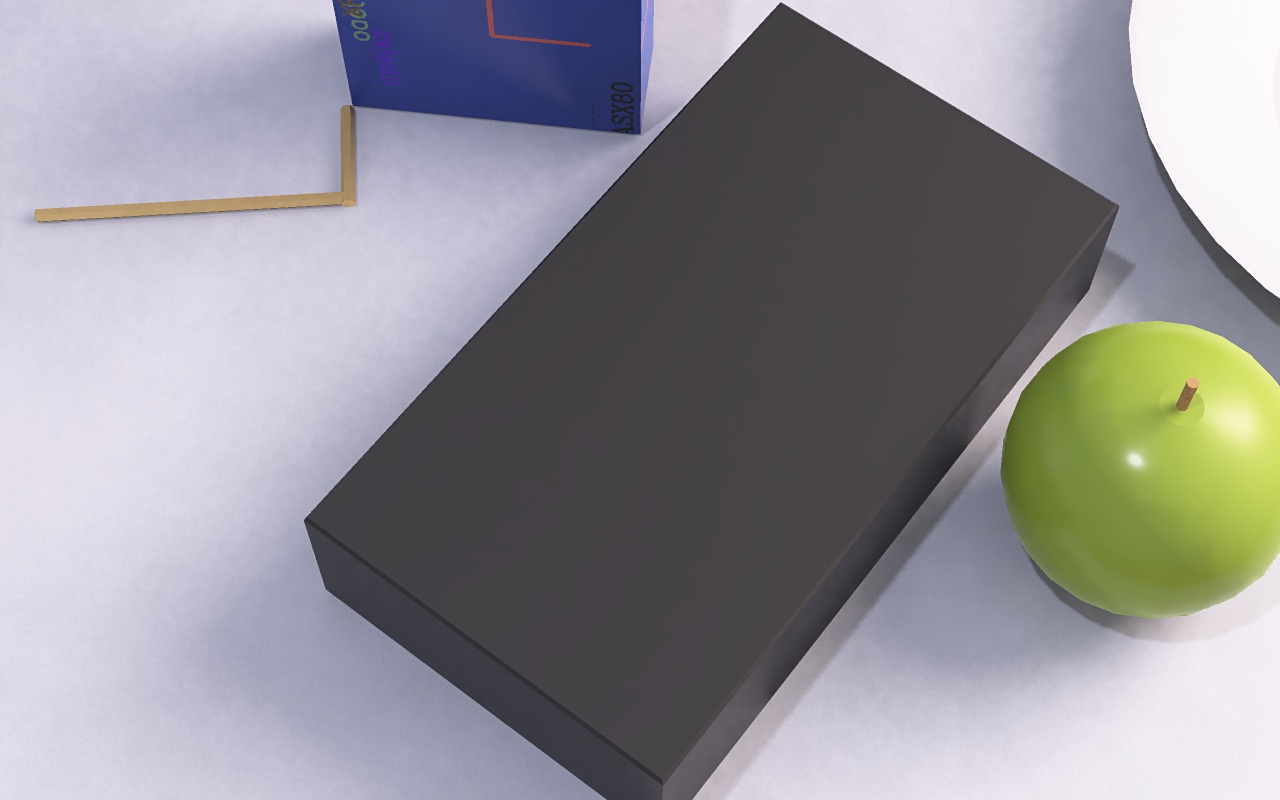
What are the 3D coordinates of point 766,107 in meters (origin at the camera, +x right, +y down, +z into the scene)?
(0.030, -0.068, 0.512)

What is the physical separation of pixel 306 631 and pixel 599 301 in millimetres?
99

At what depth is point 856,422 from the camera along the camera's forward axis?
0.473 metres

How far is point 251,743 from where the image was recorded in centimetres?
48.1

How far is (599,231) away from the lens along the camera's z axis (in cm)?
49.6

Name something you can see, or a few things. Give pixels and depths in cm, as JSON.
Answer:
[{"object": "box", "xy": [711, 409], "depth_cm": 47.5}]

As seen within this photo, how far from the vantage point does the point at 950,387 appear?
1.567 feet

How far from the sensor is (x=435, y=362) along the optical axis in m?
0.525

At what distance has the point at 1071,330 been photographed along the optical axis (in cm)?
53.0

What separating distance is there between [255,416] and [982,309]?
172 millimetres

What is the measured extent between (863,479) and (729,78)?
108mm

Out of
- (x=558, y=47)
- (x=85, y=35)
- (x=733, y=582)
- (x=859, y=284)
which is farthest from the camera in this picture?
(x=85, y=35)

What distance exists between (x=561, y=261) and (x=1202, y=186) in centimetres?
15.7

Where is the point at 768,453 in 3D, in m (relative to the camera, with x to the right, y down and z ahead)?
(0.028, 0.011, 0.470)

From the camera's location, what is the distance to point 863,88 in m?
0.514

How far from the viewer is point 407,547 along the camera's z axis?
18.09 inches

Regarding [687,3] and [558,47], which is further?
[687,3]

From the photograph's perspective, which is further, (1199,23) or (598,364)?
(1199,23)
